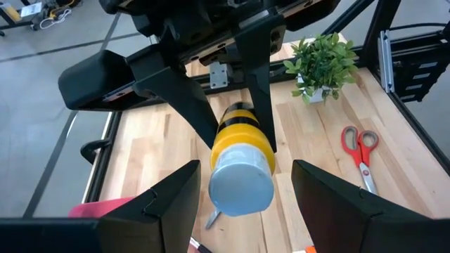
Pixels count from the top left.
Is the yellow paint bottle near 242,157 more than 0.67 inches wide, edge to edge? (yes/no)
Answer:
yes
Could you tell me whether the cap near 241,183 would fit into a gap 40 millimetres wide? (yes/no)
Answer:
yes
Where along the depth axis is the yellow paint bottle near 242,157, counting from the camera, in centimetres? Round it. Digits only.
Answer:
10
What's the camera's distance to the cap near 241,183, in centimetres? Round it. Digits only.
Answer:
10
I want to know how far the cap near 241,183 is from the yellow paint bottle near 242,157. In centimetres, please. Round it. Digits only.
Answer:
1
